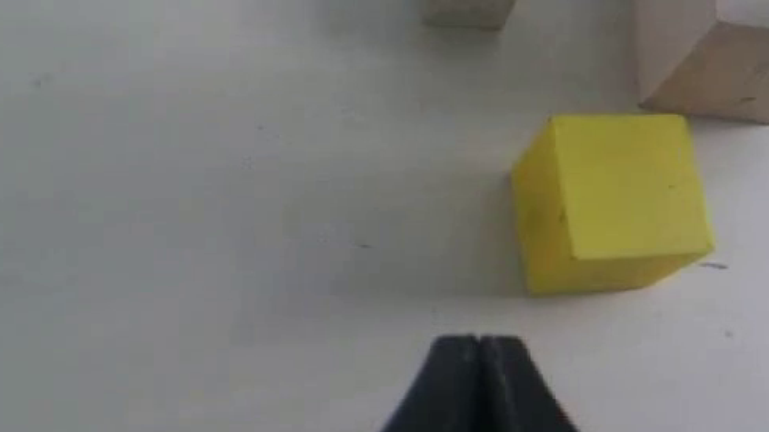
Of the small wood cube at (x=757, y=7) and the yellow cube at (x=611, y=208), which object has the smaller physical size? Answer: The yellow cube.
Horizontal direction for moving the small wood cube at (x=757, y=7) to the yellow cube at (x=611, y=208)? (left/right) Answer: Left.
In the displayed image, does the yellow cube at (x=611, y=208) lie down or up relative to the small wood cube at (x=757, y=7)? Answer: Down.
